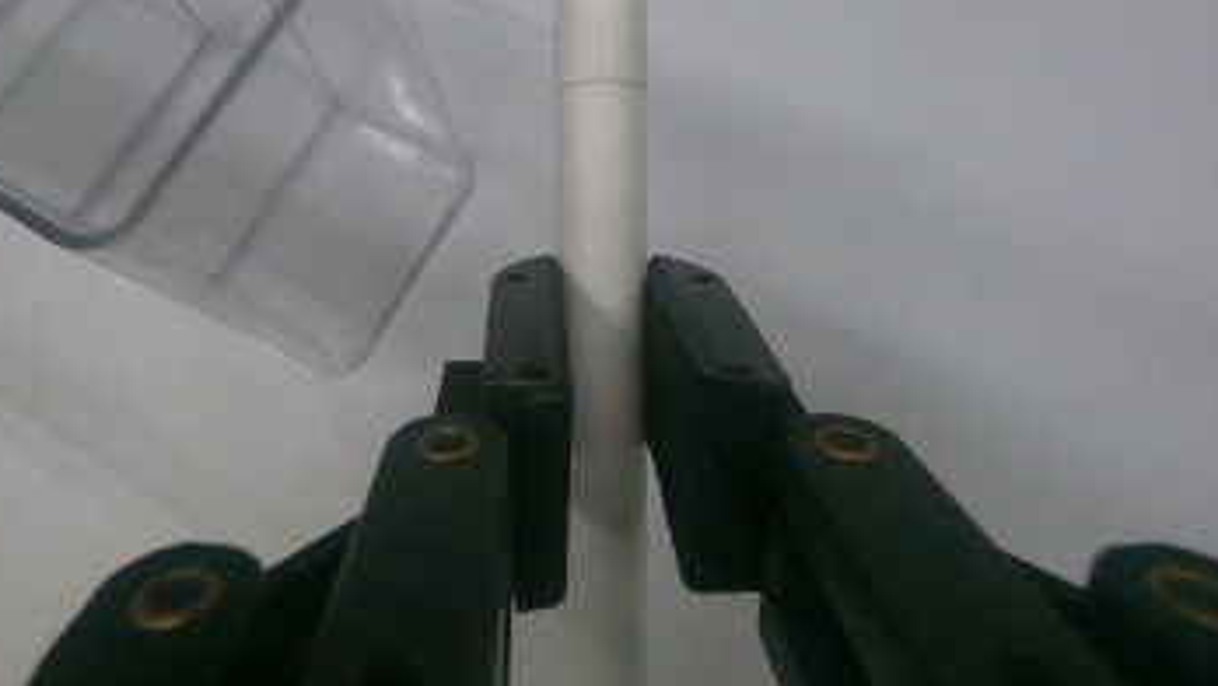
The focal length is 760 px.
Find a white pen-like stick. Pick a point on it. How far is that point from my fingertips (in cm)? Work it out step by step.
Where the fingertips would meet: at (580, 317), depth ≈ 11.2 cm
White pen-like stick: at (607, 351), depth ≈ 10.0 cm
Ahead = object depth − fingertip depth = 10.0 − 11.2 = -1.2 cm
Right of the fingertips ≈ 0.3 cm
Down from the fingertips ≈ 0.4 cm
Distance = √(ahead² + right² + down²) = √((-1.2)² + 0.3² + 0.4²) = 1.3 cm
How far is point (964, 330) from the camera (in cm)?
16.1
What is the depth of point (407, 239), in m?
0.178
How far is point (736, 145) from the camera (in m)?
0.180
